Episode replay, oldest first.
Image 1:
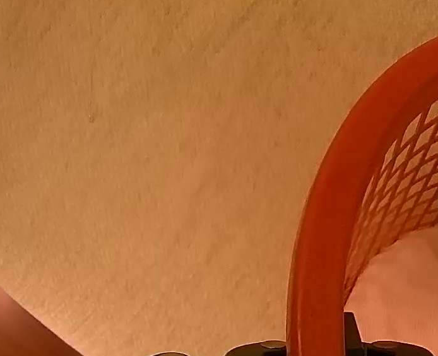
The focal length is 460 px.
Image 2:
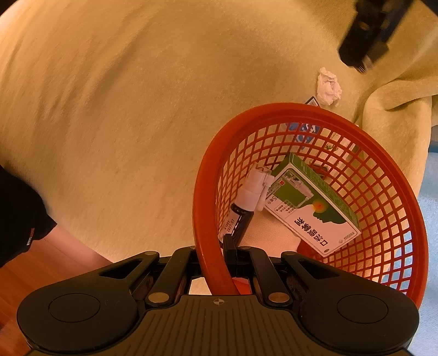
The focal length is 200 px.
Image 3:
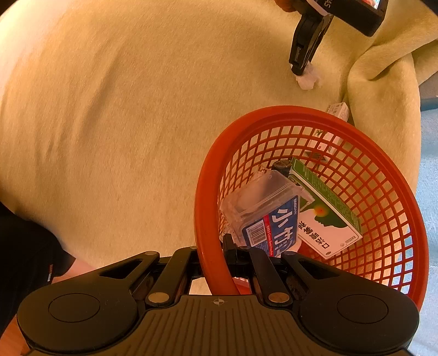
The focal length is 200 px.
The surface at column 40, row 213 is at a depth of 0.221 meters.
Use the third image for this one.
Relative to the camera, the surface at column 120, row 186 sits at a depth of 0.234 meters.
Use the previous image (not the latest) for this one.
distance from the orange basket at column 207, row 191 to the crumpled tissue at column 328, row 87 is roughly 0.420 meters
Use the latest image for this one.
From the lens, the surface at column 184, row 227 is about 0.264 meters away.
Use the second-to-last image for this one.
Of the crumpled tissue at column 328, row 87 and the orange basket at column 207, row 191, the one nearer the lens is the orange basket.
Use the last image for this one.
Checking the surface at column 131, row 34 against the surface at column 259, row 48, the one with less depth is the surface at column 131, row 34.
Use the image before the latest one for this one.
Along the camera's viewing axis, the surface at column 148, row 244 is 0.269 meters out.
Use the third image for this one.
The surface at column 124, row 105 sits 0.228 meters from the camera.
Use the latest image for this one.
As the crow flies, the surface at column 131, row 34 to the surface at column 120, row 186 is 0.239 meters.
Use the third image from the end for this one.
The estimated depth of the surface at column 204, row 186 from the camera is 0.237 meters.
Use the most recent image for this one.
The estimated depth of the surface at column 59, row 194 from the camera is 0.218 meters.
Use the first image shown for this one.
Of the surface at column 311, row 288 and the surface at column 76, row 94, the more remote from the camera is the surface at column 76, row 94.
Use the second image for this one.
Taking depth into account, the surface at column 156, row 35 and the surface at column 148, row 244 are 0.324 meters apart.
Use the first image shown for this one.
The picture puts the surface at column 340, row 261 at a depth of 0.091 meters.
